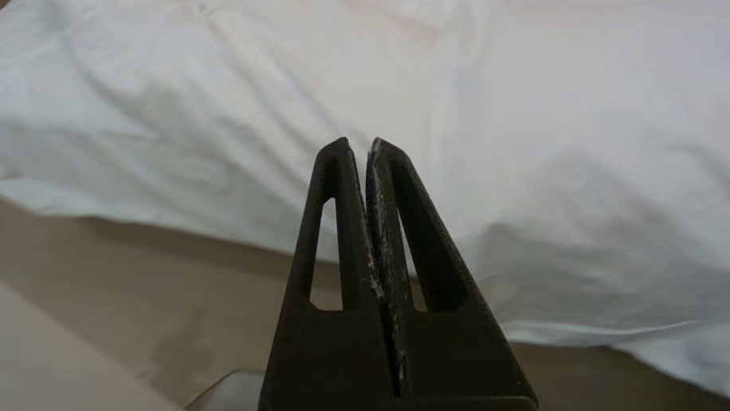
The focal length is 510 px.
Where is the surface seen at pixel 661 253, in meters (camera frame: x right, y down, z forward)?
(0.246, 0.039, 0.452)

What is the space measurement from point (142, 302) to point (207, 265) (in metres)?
0.185

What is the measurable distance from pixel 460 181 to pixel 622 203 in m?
0.140

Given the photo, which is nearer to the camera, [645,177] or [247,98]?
[645,177]

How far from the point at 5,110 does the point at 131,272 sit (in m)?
0.541

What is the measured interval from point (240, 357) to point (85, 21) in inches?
28.54

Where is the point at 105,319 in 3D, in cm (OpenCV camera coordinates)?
(-65.0, 28.5, 126.3)

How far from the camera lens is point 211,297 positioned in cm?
122.1

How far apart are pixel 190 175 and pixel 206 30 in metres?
0.233

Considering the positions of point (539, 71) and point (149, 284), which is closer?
point (539, 71)

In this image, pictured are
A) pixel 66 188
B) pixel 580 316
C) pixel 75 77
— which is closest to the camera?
pixel 580 316

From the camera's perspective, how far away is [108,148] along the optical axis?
0.842m

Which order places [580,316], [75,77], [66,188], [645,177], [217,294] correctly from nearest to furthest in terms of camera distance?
[645,177], [580,316], [75,77], [66,188], [217,294]

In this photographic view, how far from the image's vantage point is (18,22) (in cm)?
108.8

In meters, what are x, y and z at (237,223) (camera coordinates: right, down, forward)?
(-0.211, 0.030, 0.845)

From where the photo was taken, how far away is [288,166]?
63.6 centimetres

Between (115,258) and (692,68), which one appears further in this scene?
(115,258)

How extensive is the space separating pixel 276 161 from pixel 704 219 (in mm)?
443

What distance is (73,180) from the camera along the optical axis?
3.241 feet

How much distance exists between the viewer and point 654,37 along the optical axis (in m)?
0.477

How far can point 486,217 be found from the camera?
49.5 centimetres

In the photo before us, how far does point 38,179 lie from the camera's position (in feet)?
3.529

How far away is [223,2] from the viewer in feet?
2.346
